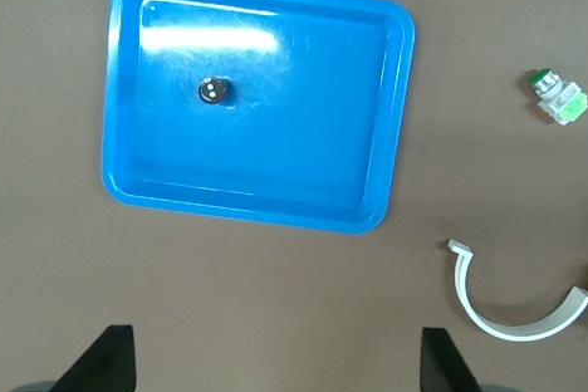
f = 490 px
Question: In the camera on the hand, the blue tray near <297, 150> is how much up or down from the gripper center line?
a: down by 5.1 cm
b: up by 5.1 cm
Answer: b

